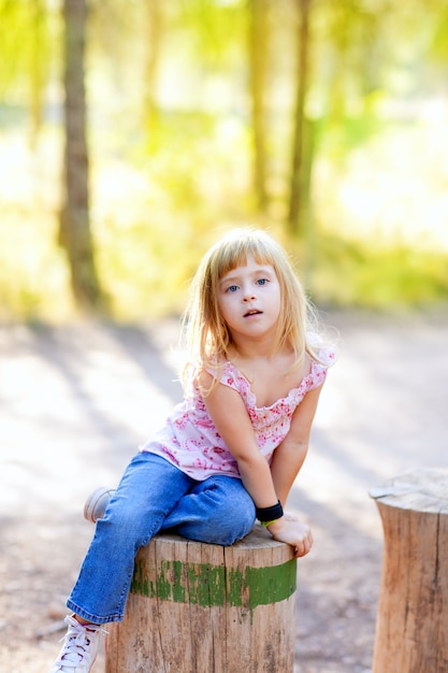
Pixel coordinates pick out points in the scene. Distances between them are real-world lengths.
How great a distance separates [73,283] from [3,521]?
902cm

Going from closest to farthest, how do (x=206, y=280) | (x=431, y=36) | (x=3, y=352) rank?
(x=206, y=280), (x=3, y=352), (x=431, y=36)

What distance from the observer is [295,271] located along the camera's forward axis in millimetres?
5047

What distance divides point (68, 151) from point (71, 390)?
14.1 feet

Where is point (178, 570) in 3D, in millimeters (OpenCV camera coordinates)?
(-116, 598, 4168)

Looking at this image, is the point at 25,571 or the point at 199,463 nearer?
the point at 199,463

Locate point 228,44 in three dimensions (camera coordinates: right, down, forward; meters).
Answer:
(0.06, -3.99, 22.28)

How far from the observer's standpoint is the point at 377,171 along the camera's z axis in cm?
2757

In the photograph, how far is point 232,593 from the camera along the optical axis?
4157mm

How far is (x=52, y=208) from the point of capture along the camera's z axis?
20.5 m

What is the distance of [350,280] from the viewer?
2065 cm

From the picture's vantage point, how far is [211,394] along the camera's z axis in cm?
432

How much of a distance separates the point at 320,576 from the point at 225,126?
1972cm

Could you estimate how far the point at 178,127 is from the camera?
2589 centimetres

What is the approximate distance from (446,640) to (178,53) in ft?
68.4

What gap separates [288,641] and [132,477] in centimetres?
60

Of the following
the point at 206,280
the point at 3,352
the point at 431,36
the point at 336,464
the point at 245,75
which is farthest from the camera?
the point at 245,75

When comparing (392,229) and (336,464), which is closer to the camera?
(336,464)

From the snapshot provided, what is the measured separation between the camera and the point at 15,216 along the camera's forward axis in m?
19.5

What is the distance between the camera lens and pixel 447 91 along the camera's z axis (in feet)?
130

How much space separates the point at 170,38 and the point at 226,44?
1.88m

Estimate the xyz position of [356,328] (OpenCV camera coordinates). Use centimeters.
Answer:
(142, -9, 1748)
